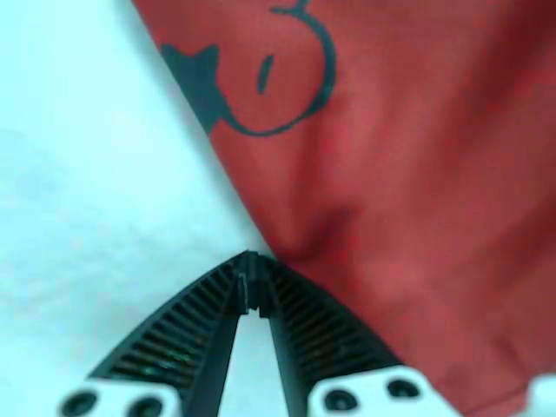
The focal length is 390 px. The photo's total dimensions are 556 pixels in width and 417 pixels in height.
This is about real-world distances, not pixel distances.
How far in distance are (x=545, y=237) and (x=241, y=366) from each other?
10.6cm

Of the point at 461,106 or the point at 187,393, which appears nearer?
the point at 187,393

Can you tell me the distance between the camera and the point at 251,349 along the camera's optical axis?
129 mm

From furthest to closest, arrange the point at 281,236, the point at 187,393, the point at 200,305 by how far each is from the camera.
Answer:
the point at 281,236, the point at 200,305, the point at 187,393

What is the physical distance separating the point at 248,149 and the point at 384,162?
0.132 feet

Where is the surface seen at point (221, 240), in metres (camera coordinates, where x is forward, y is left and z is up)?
(0.119, 0.017, -0.010)

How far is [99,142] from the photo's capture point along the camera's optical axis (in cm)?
11.3

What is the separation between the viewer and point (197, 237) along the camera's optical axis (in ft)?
0.392

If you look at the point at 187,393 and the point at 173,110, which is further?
the point at 173,110

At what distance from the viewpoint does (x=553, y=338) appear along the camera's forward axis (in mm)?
132

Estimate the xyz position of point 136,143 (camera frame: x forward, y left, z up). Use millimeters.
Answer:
(112, 40, 19)

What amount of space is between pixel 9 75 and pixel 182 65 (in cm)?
4.8

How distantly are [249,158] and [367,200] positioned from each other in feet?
0.124

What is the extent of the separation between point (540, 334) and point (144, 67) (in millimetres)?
151

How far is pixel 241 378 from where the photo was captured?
0.132m

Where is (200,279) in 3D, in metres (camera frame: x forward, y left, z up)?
(0.110, 0.022, -0.020)

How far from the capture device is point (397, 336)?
134mm

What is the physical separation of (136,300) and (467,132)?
0.114 m

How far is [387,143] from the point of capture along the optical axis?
0.115 m

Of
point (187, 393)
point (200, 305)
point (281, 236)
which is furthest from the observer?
point (281, 236)

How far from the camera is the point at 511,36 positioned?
10.9 centimetres

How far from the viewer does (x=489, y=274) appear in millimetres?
129
